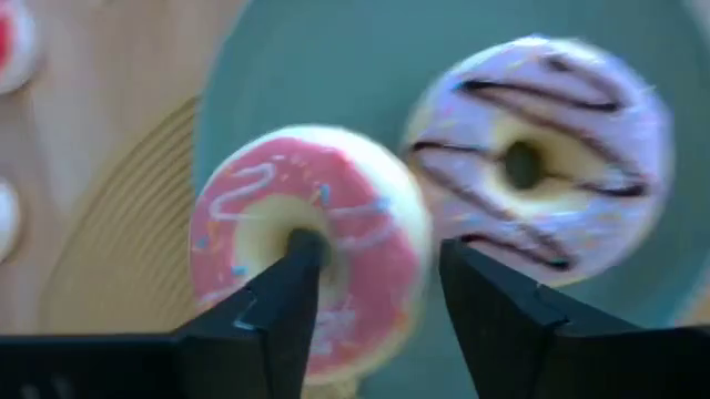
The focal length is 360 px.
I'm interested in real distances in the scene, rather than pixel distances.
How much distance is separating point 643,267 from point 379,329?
0.108 m

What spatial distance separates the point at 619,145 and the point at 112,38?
0.707ft

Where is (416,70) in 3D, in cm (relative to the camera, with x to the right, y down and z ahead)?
(2.5, -5.2, 14.4)

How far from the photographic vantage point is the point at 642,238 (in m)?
0.131

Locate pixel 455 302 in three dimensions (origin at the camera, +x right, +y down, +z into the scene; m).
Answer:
(0.027, 0.027, 0.095)

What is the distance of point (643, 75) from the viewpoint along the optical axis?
13.3 centimetres

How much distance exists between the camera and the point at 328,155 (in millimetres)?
96

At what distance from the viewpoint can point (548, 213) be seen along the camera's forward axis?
114 mm

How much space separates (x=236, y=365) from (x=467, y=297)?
0.060 metres

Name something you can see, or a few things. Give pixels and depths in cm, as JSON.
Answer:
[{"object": "white-purple donut", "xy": [545, 155], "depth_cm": 11.9}, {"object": "pink donut", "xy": [305, 239], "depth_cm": 10.6}]

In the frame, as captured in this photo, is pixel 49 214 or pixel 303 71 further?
pixel 49 214

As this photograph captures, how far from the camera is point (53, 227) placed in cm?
17.9

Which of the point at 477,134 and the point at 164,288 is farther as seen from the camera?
the point at 164,288

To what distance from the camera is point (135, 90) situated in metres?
0.171

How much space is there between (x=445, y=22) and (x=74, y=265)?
0.678 feet

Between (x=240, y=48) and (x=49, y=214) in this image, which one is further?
(x=49, y=214)

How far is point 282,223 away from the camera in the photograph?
0.103 meters

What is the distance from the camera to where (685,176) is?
130 mm
